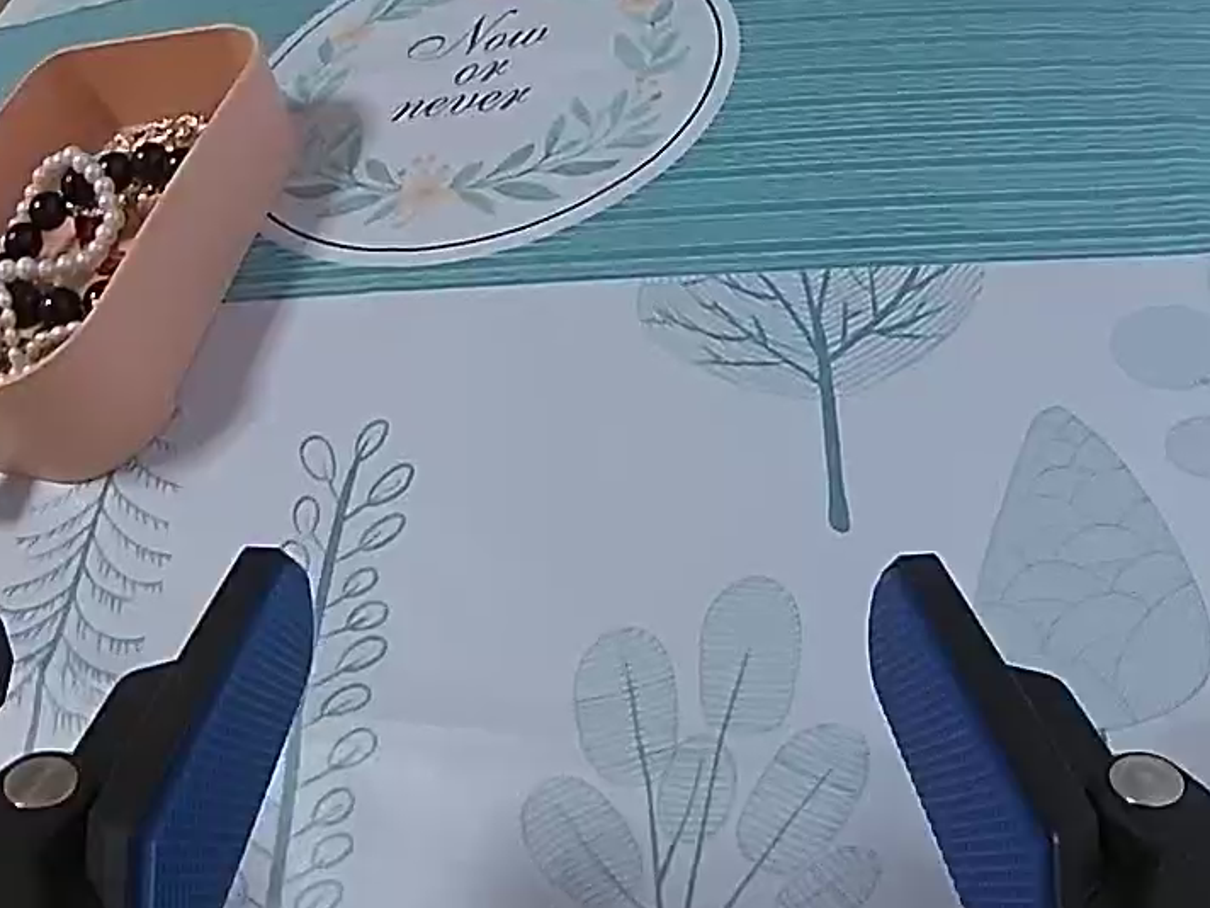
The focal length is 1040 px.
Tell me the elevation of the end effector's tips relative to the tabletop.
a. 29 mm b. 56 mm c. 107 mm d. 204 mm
c
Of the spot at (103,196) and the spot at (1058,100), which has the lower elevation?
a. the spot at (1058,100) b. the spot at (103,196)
a
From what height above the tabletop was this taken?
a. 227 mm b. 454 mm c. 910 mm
a
